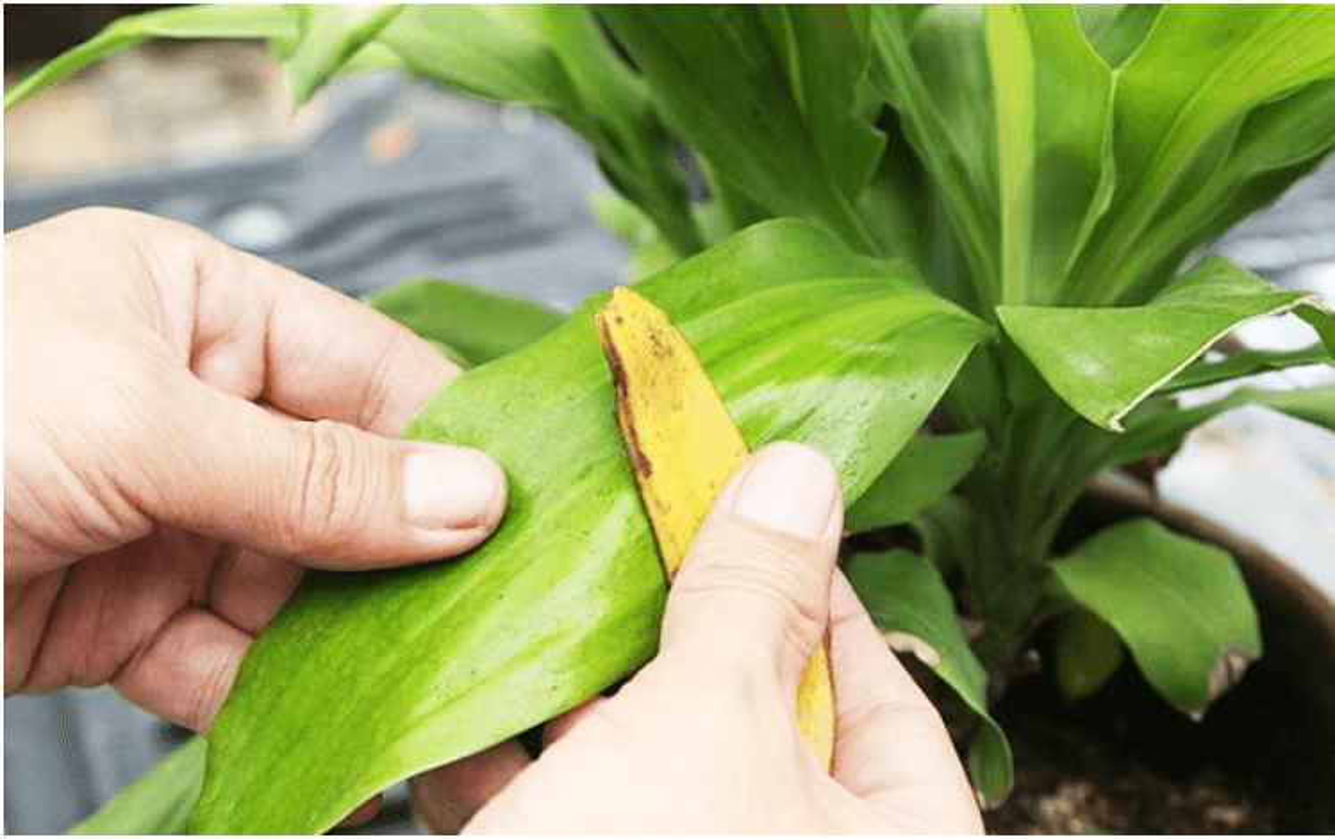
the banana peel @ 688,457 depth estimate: 35 cm
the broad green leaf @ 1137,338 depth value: 33 cm
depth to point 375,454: 38 cm
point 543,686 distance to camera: 33 cm
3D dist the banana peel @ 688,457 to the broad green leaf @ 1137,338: 9 cm
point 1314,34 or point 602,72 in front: point 1314,34
